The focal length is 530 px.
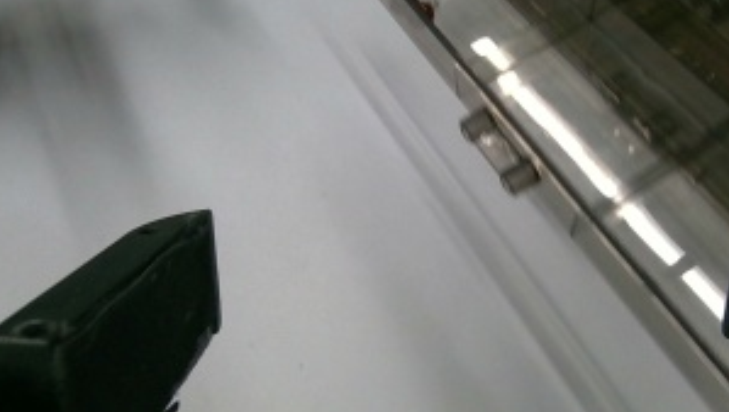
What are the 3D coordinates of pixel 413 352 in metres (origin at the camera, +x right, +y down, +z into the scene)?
(0.019, 0.056, 0.204)

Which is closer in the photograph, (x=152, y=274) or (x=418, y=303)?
(x=152, y=274)

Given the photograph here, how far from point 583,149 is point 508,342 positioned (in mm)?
92

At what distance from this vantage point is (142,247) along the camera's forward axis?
0.250 ft

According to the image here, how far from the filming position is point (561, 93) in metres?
0.240

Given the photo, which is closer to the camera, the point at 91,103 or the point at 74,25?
the point at 91,103

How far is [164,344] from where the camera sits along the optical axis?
75 millimetres

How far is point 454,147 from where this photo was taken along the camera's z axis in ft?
0.784

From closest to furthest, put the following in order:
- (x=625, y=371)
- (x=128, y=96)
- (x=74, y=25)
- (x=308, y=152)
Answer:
(x=625, y=371) → (x=308, y=152) → (x=128, y=96) → (x=74, y=25)

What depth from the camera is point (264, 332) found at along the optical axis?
21.9cm

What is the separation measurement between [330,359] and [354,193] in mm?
72

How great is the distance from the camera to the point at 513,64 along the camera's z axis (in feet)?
0.830

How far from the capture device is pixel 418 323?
20.8cm

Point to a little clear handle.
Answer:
(496,157)

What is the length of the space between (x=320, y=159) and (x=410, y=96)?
5.4 centimetres

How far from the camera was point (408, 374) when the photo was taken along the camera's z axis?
7.91 inches

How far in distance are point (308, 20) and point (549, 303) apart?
0.195 metres

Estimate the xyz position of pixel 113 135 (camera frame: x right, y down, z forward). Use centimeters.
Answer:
(-12.6, -3.6, 28.0)
